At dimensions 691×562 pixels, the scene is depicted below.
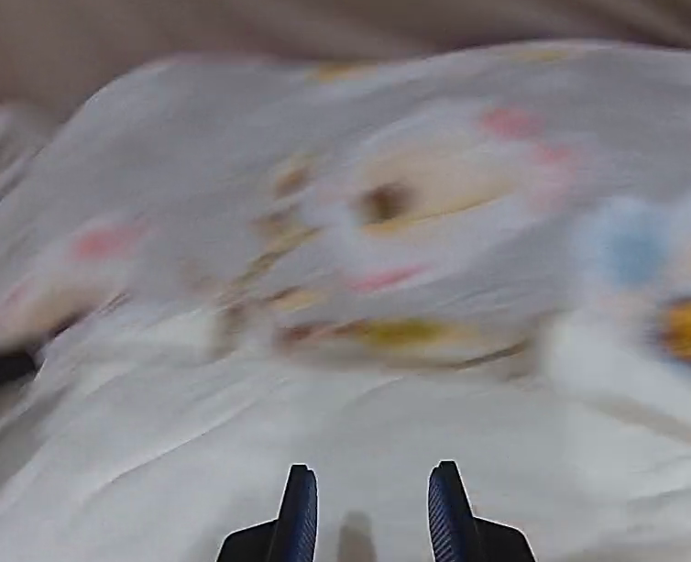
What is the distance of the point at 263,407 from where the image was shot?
0.207 m

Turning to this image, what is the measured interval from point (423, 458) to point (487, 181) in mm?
215

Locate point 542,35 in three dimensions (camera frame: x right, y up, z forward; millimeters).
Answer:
(171, 222, 449)

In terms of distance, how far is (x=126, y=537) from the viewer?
174 mm

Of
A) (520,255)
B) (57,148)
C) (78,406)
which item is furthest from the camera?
(57,148)

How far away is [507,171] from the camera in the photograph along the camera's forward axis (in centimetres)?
33.7

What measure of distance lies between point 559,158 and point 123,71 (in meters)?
0.536

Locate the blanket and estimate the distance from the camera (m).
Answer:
(545, 205), 0.312 m

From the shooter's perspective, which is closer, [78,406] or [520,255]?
[78,406]

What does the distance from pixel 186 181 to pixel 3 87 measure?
472 mm

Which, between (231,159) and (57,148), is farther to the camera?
(57,148)

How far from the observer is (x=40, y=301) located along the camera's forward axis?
1.414ft

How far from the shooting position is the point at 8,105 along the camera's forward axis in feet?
2.324

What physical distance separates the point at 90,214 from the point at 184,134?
0.118m

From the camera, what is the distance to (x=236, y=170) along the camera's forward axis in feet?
1.500

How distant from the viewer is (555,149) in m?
0.335

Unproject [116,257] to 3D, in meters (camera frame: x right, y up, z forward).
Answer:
(-0.186, 0.022, 0.435)

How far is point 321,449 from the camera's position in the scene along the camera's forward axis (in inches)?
7.31
